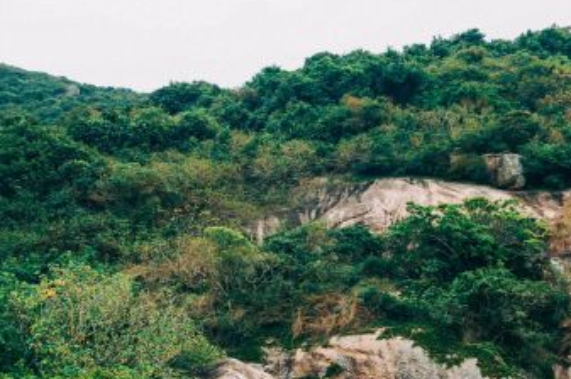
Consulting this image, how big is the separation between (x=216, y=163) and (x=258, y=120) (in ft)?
29.9

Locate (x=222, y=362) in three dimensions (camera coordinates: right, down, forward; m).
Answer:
(-1.66, 4.61, 19.78)

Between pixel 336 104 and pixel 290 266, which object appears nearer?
pixel 290 266

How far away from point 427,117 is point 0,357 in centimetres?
2530

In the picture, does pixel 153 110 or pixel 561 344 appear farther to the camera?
pixel 153 110

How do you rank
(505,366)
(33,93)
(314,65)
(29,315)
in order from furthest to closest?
(33,93), (314,65), (505,366), (29,315)

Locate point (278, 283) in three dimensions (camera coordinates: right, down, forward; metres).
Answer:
(-0.22, 3.07, 24.36)

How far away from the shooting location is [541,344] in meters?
22.3

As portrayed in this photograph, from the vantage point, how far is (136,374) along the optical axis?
15731 mm

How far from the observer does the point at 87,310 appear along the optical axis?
17374mm

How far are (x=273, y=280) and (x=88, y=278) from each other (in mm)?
7214

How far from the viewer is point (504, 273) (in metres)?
23.5

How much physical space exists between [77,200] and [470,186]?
16.4 m

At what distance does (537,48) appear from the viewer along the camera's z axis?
180 feet

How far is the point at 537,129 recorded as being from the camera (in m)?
34.5

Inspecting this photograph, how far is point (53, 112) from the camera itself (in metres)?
55.4

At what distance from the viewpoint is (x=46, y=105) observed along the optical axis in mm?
60109

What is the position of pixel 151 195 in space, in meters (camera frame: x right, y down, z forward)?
(-5.26, 0.25, 29.89)

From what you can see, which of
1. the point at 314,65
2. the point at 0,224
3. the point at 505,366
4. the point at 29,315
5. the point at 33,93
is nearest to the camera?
the point at 29,315

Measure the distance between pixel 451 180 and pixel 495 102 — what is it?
8177 millimetres

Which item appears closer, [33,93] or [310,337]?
[310,337]

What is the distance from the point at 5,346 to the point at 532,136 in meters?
25.7

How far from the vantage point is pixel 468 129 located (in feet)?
112
